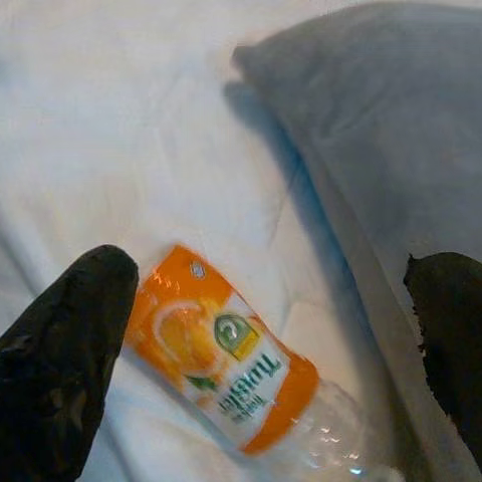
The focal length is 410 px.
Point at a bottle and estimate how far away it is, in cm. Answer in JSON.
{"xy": [192, 326], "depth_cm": 18.5}
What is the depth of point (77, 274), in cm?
8.1
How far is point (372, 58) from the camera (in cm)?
22.7
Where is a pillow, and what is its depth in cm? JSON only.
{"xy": [422, 114], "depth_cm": 20.6}
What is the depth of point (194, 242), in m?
0.241
